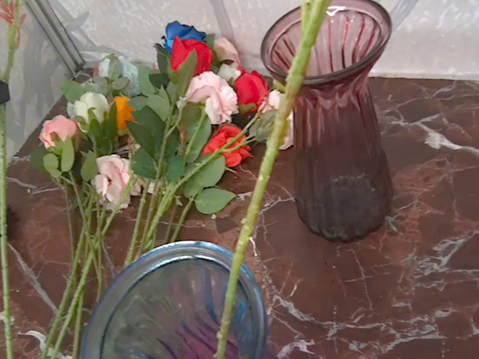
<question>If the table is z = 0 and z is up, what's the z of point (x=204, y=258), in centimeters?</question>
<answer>Point (x=204, y=258) is 21.5 centimeters above the table.</answer>
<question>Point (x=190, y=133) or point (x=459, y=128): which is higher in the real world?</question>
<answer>Of point (x=190, y=133) and point (x=459, y=128), point (x=190, y=133) is higher.</answer>
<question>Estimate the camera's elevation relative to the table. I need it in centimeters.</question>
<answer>The lens's height over the table is 41.0 centimeters.</answer>
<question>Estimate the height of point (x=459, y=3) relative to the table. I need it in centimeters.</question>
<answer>Measured up from the table, point (x=459, y=3) is at 7.6 centimeters.</answer>
